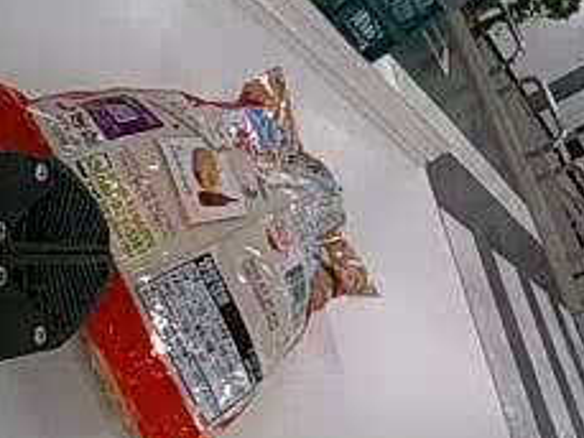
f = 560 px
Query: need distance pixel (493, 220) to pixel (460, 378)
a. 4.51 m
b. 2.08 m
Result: a
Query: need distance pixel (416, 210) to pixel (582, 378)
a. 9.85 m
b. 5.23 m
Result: b
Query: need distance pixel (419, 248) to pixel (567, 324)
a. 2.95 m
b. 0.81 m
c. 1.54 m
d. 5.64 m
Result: d
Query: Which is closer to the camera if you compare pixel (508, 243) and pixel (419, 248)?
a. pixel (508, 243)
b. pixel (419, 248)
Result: b
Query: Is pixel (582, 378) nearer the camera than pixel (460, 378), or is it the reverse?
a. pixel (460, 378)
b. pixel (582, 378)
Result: a
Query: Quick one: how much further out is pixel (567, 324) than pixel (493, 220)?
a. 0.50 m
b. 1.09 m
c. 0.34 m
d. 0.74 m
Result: d
